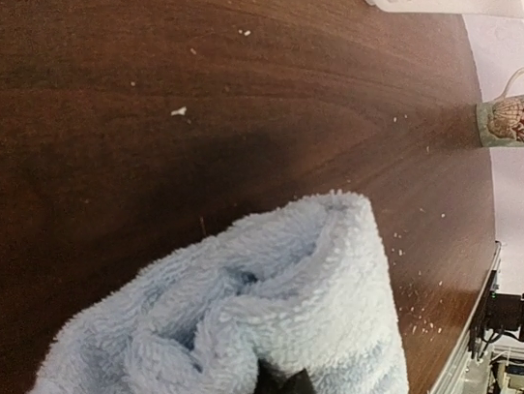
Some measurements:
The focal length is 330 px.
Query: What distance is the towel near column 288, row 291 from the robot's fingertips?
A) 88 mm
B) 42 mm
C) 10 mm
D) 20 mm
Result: B
